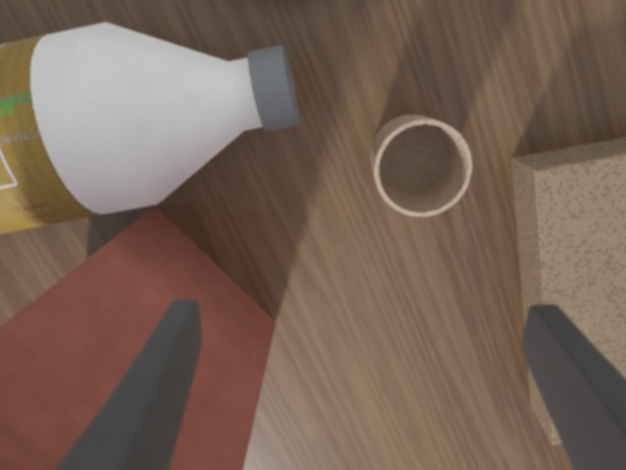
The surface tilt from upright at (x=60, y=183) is 62 degrees.
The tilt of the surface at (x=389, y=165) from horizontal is 0 degrees.
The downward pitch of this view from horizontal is 74 degrees.
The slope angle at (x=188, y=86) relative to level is 34 degrees.
